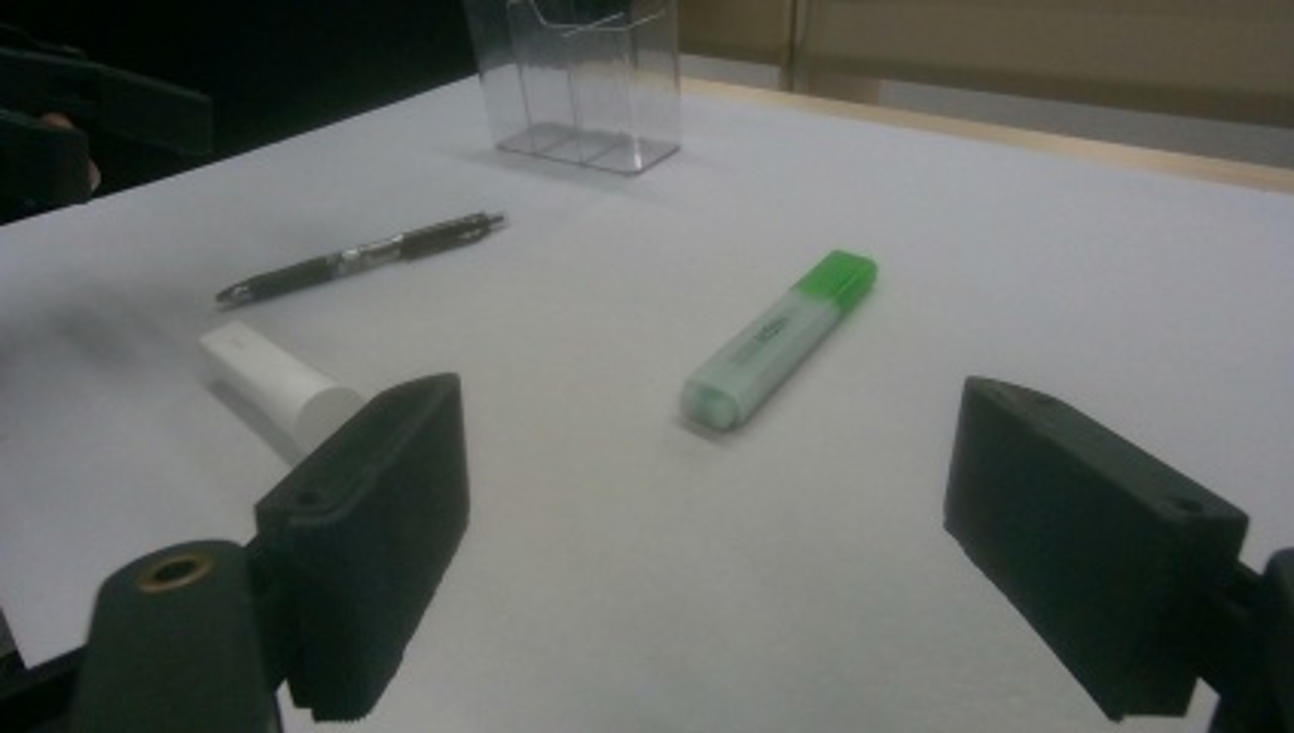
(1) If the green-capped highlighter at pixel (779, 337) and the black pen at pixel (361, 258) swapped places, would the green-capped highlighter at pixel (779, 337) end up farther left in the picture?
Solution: Yes
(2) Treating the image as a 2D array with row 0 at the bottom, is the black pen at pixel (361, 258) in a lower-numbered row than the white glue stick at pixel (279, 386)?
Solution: No
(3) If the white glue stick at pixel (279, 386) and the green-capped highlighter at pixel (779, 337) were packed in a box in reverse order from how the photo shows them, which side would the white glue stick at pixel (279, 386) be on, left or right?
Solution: Right
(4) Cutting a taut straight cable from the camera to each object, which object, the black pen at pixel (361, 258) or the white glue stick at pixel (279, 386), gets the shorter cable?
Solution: The white glue stick
